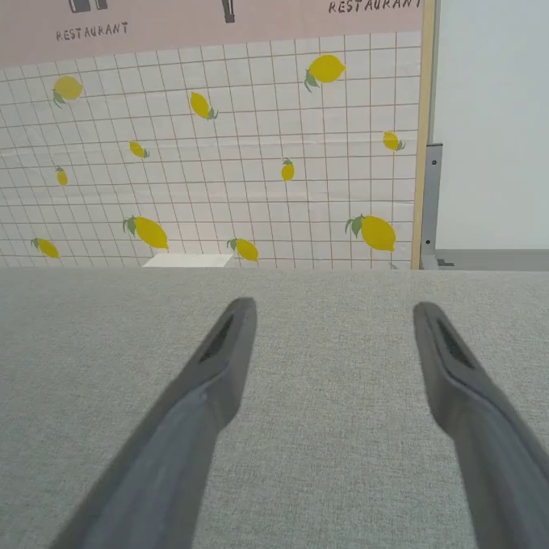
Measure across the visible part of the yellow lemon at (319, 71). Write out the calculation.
True size ≈ 7.9 cm
Edges: (304, 79), (340, 62)
Size in the image = √((340 − 304)² + (79 − 62)²) = 40 px
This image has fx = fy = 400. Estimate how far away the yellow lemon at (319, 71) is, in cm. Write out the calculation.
Depth = focal length × true size / size in the image = 400 × 7.9 / 40 = 79.0 cm
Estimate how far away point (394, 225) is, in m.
0.939
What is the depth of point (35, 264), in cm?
117.2
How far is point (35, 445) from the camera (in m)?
0.254
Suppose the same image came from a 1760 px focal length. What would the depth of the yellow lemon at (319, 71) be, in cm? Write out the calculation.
Depth = focal length × true size / size in the image = 1760 × 7.9 / 40 = 347.6 cm
